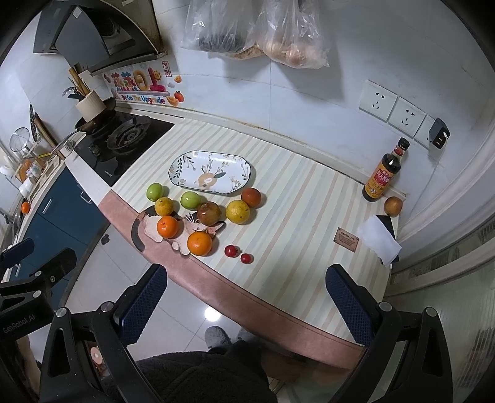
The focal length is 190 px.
Starting from the middle of the photo, should the arm slide left or right to touch the bottle at pixel (389, 165)?

Right

Would denying that the bottle at pixel (389, 165) is to the right of the lemon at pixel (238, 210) be a mistake?

Yes

If someone claimed the lemon is larger than the plate at pixel (213, 172), would they be in error?

Yes

